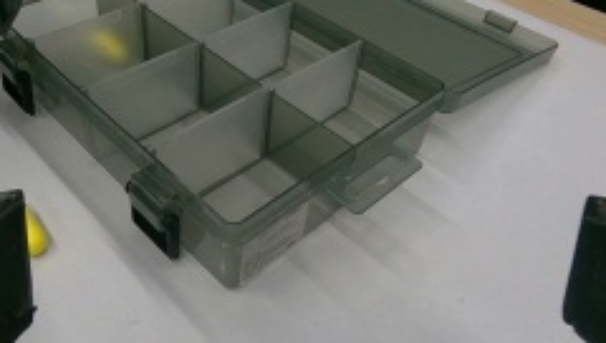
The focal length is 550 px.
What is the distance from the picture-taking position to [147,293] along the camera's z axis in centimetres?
20.5

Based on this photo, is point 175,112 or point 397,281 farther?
point 175,112

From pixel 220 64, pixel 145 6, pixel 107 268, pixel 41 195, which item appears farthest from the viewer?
pixel 145 6

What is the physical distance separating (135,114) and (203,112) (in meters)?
0.041

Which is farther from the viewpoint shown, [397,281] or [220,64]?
[220,64]

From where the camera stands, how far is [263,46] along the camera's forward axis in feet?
0.969

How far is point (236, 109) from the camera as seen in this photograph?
0.228 metres

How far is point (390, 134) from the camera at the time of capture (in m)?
0.230

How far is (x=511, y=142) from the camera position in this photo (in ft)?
0.977

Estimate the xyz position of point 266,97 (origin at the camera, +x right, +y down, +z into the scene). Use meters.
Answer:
(-0.016, -0.032, 0.236)

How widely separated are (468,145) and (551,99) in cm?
7.3

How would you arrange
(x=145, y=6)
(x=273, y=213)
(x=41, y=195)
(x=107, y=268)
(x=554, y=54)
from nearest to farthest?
(x=273, y=213) → (x=107, y=268) → (x=41, y=195) → (x=145, y=6) → (x=554, y=54)

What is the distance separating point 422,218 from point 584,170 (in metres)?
0.095

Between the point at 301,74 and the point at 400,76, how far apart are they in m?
0.051

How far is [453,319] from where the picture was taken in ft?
0.708

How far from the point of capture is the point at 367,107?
0.294 m

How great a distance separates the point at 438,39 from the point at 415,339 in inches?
8.48

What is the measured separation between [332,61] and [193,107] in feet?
0.245

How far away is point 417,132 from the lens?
0.254 meters

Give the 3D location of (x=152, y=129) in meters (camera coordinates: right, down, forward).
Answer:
(-0.075, -0.021, 0.268)

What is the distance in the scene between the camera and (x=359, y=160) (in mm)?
218

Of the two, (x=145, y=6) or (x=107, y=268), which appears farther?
(x=145, y=6)

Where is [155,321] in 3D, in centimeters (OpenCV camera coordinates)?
(-5.4, 5.5, 19.7)
